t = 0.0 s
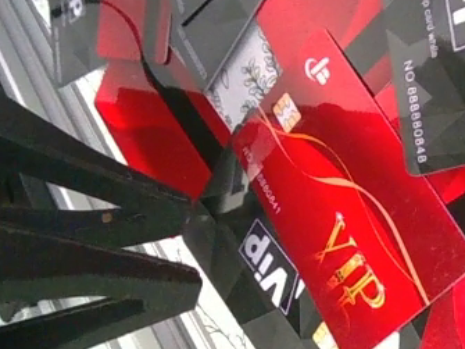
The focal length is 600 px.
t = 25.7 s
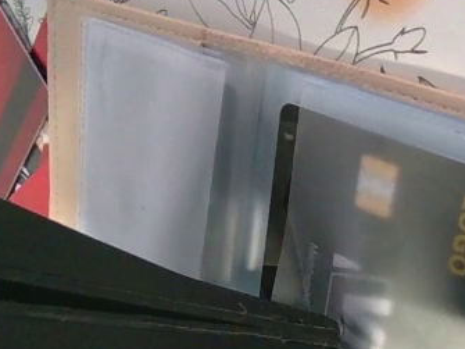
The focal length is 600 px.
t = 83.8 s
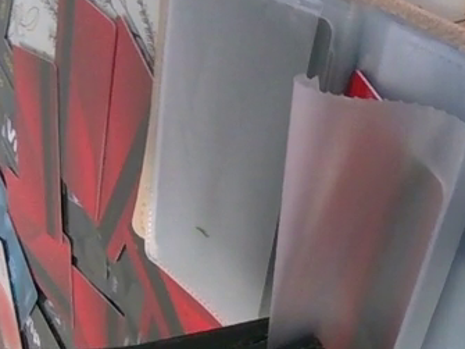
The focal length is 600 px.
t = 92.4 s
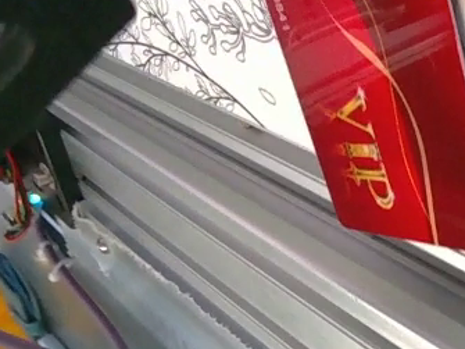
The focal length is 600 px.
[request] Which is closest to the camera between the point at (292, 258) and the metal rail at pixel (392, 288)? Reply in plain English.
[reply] The metal rail at pixel (392, 288) is closest.
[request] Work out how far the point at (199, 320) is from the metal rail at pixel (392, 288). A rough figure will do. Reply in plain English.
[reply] They're about 6 inches apart.
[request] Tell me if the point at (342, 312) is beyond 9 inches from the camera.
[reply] no
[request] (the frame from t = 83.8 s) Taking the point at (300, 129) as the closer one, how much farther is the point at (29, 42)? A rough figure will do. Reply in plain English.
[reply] Estimated 8 inches.
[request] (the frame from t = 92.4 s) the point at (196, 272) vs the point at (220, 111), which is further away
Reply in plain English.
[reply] Farther: the point at (196, 272)
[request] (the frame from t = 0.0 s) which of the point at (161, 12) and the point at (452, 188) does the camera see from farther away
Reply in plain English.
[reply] The point at (161, 12) is further away.
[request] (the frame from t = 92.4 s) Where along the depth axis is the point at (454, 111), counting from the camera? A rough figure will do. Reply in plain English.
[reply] 4 inches from the camera.
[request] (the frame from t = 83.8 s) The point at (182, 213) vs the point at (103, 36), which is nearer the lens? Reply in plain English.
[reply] It looks like the point at (182, 213) is nearer.
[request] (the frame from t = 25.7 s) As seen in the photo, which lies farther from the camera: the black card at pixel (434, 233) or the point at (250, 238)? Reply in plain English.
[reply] I'd go with the point at (250, 238).
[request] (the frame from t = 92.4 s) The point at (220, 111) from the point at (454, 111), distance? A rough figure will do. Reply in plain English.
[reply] Just about 4 inches.
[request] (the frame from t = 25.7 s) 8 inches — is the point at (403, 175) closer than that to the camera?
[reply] yes
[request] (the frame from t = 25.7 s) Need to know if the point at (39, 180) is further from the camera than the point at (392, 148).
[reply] yes
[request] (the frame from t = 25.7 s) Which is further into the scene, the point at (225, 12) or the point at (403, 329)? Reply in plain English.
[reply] The more distant is the point at (225, 12).
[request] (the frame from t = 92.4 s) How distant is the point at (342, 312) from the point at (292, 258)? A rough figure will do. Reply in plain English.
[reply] My estimate is 1 inch.
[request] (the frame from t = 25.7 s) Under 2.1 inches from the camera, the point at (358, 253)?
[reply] no
